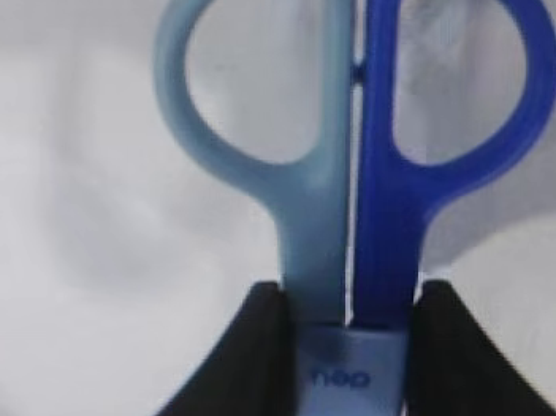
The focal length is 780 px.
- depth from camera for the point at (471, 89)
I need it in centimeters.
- About 12.5 cm
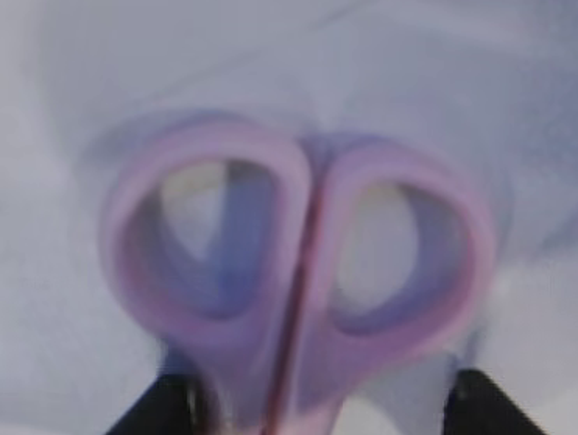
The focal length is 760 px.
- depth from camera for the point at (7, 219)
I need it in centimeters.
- About 10.6 cm
